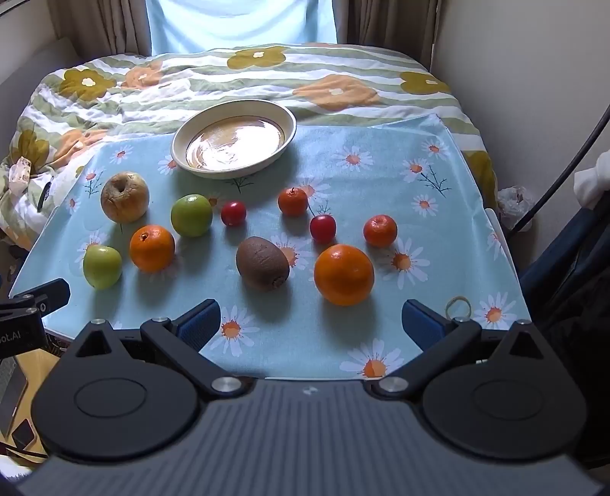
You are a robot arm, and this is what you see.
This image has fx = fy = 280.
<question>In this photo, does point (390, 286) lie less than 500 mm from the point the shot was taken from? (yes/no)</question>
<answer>Yes</answer>
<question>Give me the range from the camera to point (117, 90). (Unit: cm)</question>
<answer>Approximately 99.6 cm.</answer>
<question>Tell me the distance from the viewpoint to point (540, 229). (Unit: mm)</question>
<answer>About 670 mm from the camera.</answer>
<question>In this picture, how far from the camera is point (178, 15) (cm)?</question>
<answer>Roughly 119.1 cm from the viewpoint.</answer>
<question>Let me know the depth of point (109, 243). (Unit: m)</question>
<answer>The depth is 0.337 m.</answer>
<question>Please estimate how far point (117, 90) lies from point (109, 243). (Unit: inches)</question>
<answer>My estimate is 45.1 in.</answer>
